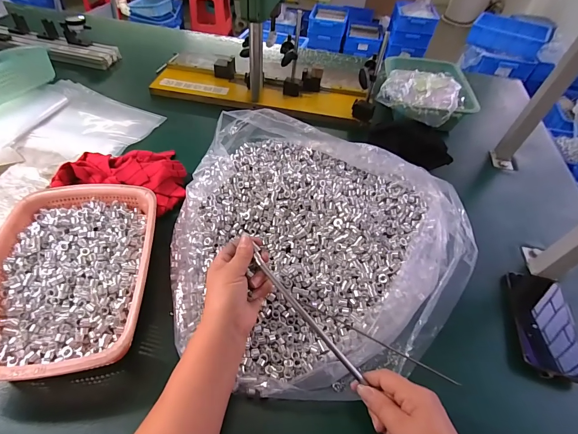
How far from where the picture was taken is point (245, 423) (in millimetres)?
372

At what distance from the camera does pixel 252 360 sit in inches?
15.72

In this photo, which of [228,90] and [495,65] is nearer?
[228,90]

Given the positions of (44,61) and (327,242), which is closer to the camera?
(327,242)

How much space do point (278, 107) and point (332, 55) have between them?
35.5 centimetres

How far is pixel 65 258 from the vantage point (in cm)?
43.4

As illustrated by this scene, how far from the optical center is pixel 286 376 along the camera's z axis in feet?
1.276

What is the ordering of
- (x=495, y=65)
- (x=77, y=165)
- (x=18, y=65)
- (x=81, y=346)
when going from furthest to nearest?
(x=495, y=65)
(x=18, y=65)
(x=77, y=165)
(x=81, y=346)

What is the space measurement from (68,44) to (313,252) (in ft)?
3.222

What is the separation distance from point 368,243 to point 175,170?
0.374 metres

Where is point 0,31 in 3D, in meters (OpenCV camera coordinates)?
(-0.882, -0.568, 0.894)

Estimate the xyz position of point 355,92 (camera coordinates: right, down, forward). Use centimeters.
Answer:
(16.9, -32.2, 84.2)

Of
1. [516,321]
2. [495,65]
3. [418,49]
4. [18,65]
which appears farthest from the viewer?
[418,49]

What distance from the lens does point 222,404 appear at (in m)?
0.328

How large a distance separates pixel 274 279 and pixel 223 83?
0.659 meters

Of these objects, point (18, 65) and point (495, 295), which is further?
point (18, 65)

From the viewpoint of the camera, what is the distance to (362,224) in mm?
510

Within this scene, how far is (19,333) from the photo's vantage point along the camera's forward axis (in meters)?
0.370

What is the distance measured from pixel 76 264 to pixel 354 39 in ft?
8.468

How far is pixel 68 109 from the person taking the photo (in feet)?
2.398

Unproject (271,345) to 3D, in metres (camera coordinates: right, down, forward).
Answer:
(-0.025, 0.172, 0.416)

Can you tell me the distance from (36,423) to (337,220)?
47.3cm

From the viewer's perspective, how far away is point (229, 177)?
0.564 meters
